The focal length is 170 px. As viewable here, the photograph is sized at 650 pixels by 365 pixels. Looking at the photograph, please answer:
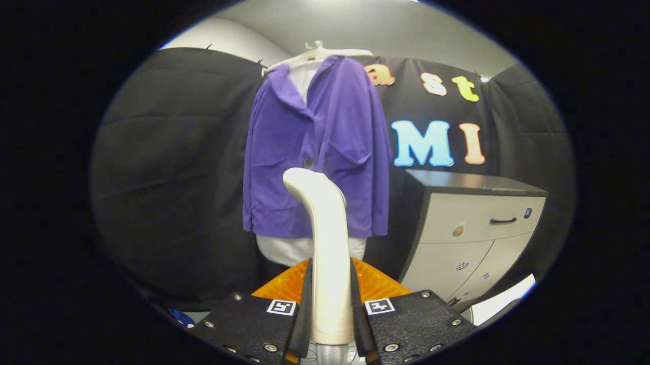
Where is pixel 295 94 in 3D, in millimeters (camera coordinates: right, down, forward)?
(-93, -289, 370)

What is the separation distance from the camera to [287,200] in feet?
1.293

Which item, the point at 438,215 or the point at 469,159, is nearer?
the point at 438,215

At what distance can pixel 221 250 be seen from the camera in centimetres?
80.7

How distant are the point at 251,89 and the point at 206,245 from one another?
1.227 meters

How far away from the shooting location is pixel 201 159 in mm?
695

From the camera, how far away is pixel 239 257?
2.938 feet

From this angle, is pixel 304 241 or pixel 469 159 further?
pixel 469 159

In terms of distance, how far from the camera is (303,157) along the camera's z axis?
1.209ft

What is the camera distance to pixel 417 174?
475 millimetres

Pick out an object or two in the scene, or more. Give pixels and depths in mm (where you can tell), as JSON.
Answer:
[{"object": "square coded markers", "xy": [281, 307], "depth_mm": 57}, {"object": "cream garment steamer", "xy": [325, 243]}, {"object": "white hanger", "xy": [317, 53]}]

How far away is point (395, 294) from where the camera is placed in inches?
2.81

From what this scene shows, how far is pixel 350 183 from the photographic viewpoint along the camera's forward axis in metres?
0.366

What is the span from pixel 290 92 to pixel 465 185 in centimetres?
52.0

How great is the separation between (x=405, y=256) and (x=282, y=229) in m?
0.335

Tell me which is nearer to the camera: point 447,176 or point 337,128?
point 337,128

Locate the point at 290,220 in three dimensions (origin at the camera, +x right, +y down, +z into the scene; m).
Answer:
(-0.095, 0.087, 0.388)

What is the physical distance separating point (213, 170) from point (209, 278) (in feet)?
2.619
